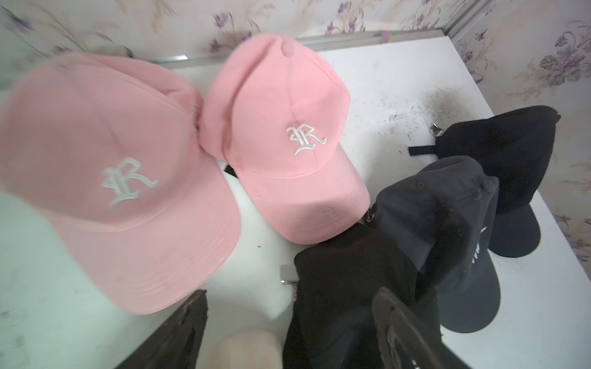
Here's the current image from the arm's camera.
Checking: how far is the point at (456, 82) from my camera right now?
Approx. 46.2 cm
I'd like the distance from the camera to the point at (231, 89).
Approx. 23.9 cm
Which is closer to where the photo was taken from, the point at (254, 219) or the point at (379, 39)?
The point at (254, 219)
